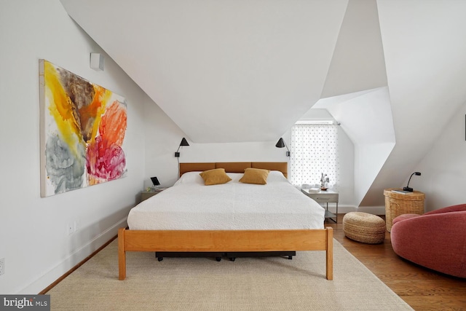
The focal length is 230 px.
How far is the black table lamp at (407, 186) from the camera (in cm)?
335.6
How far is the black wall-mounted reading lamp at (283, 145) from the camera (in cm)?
411.7
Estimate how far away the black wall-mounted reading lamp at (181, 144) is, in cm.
412.5
